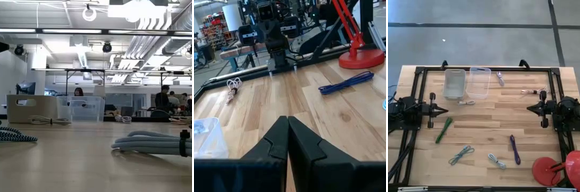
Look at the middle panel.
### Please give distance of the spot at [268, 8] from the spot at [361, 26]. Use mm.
From the spot at [268, 8] to the spot at [361, 26] it is 392 mm.

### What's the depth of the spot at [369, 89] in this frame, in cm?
Along the camera's viewing axis, the spot at [369, 89] is 47.3 cm out.

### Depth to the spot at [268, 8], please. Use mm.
The estimated depth of the spot at [268, 8] from the camera is 532 mm.

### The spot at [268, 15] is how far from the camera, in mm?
The spot at [268, 15] sits 542 mm from the camera.

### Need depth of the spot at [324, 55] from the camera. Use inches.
The spot at [324, 55] lies at roughly 30.3 in from the camera.

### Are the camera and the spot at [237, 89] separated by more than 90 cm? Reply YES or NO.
NO

